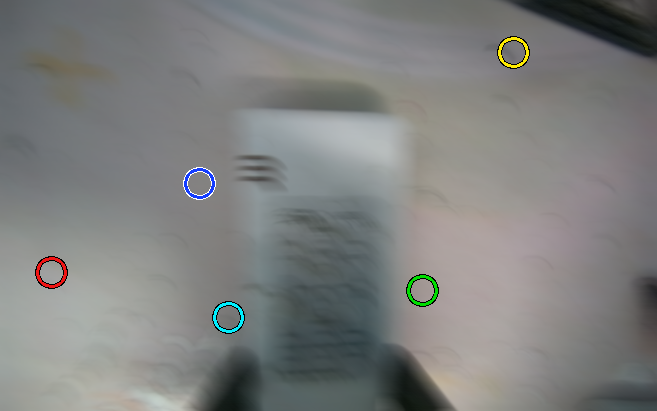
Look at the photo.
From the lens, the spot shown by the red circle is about 9 centimeters away.
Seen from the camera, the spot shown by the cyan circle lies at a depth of 9 centimeters.
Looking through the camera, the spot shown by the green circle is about 10 centimeters away.
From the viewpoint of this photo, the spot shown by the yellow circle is 10 centimeters away.
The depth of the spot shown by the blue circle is 9 centimeters.
